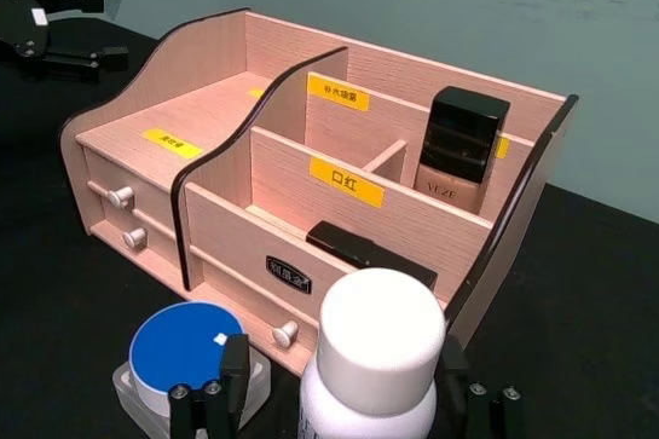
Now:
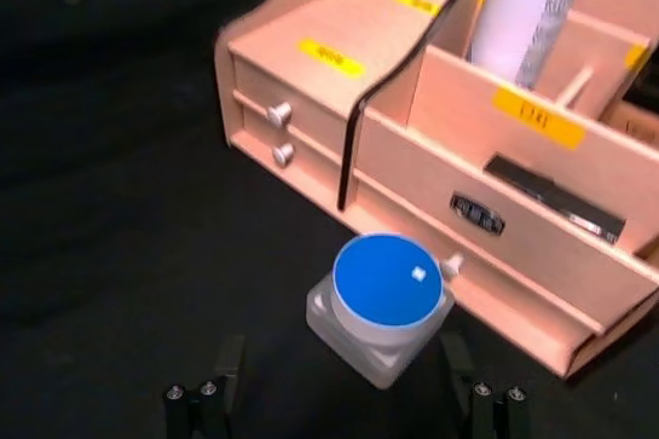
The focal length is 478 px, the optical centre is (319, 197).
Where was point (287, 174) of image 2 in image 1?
[140, 258]
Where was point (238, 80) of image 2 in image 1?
[90, 170]
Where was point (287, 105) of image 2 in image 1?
[128, 189]
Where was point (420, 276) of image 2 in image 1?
[222, 341]
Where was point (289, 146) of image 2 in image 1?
[140, 230]
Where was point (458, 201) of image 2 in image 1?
[271, 264]
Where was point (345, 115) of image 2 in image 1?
[168, 191]
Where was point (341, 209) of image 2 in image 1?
[187, 288]
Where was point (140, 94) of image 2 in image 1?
[10, 192]
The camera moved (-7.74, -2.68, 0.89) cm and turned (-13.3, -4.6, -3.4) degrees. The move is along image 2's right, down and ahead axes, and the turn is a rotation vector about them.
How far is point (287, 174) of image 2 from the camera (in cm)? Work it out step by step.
Match in image 1: (140, 258)
Lens distortion: small
With the camera's turn undone = (140, 258) rotated by (13.3, 4.6, 3.4) degrees = (183, 137)
Parallax in x = 183 − 287 = -104 px
Pixels from centre = 183 − 319 = -136 px
Depth = (focal length × move right − pixels from centre × move ahead) / parallax = (478 × (-7.74) − (-136) × 0.89) / (-104) = (-3699.72 − (-121.04)) / (-104) = -3578.68 / (-104) = 34.4 cm
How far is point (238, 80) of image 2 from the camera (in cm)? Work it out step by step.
Match in image 1: (90, 170)
Lens distortion: small
With the camera's turn undone = (90, 170) rotated by (13.3, 4.6, 3.4) degrees = (132, 45)
Parallax in x = 132 − 238 = -106 px
Pixels from centre = 132 − 319 = -187 px
Depth = (focal length × move right − pixels from centre × move ahead) / parallax = (478 × (-7.74) − (-187) × 0.89) / (-106) = (-3699.72 − (-166.43)) / (-106) = -3533.29 / (-106) = 33.3 cm
